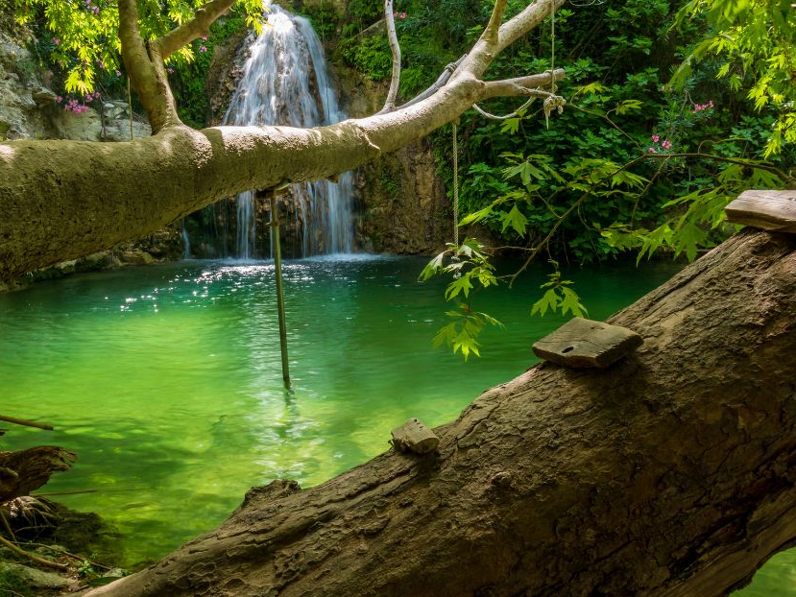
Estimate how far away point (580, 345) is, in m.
1.328
